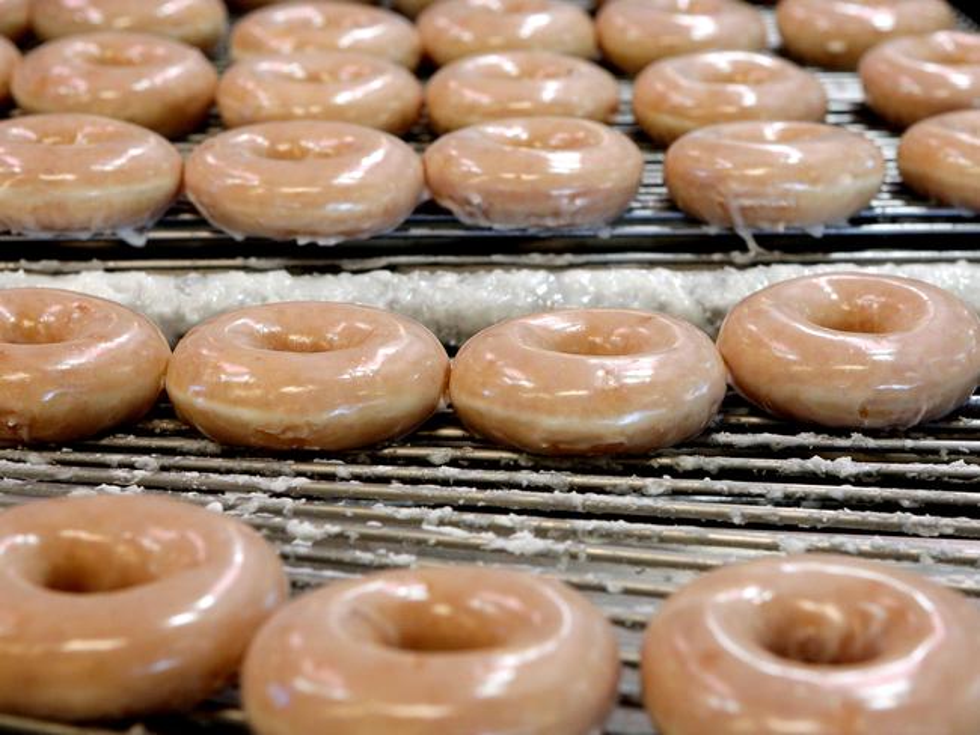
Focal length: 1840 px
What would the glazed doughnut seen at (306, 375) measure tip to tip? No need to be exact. 9 centimeters.
